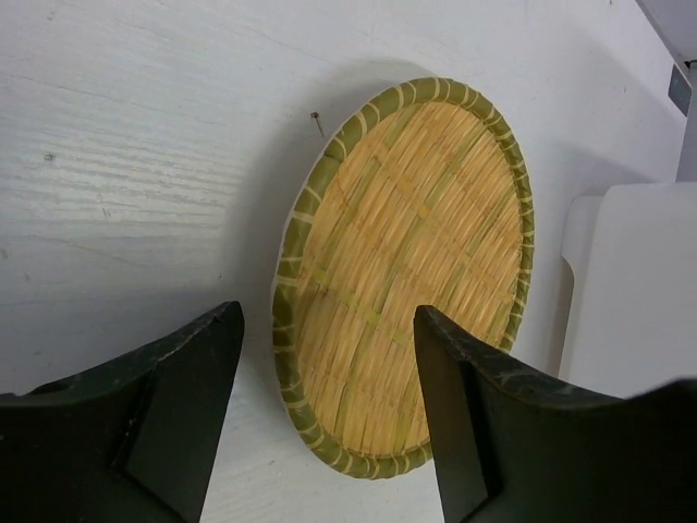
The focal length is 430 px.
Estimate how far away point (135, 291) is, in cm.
12.9
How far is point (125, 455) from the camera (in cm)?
7.4
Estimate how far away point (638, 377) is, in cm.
28.4
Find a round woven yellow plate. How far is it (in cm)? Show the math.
Pixel: (408, 262)
Edges: (360, 477), (445, 79)
Apparent span = √((445 - 360)² + (477 - 79)²) = 407 px
Actual span ≈ 16.9 cm
Depth = focal length · actual span / apparent span = 430 · 16.9 / 407 = 17.9 cm
